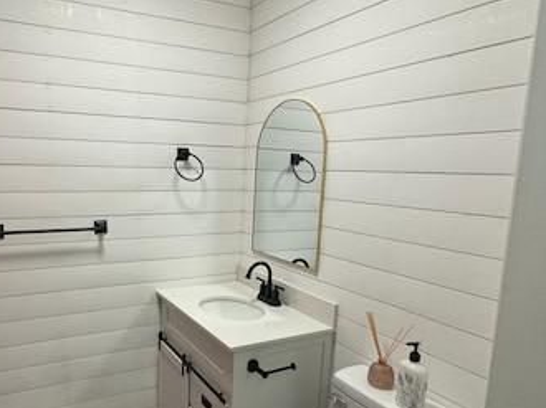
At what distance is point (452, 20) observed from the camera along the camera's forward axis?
145 centimetres

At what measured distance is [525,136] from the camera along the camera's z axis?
876 millimetres

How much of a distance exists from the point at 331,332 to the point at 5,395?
1.52 meters

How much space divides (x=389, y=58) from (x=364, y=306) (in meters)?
0.90

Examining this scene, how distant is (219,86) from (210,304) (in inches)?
44.6

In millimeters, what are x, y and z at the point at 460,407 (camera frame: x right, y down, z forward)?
(555, 630, 1387)

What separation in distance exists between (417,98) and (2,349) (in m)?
1.98

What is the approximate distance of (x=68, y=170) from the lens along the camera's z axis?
184 centimetres

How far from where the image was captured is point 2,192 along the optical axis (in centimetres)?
168

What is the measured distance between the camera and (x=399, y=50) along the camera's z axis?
5.25 feet

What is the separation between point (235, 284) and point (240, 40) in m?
1.32

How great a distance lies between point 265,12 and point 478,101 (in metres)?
1.24

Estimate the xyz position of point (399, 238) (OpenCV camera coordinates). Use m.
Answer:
(0.42, 0.13, 1.58)

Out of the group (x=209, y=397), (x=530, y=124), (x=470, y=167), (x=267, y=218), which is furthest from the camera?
(x=267, y=218)

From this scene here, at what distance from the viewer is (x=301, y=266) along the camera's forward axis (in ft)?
6.42

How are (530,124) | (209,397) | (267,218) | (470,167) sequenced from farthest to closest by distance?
(267,218) → (209,397) → (470,167) → (530,124)

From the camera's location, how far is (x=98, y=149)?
1.91 meters

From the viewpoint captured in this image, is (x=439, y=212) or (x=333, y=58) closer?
(x=439, y=212)

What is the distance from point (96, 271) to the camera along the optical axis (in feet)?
6.36

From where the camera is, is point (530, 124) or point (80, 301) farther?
point (80, 301)

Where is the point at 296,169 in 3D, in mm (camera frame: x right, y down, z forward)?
(87, -152, 2017)

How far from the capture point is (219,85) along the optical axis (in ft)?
7.38

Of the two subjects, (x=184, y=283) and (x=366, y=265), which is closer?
(x=366, y=265)
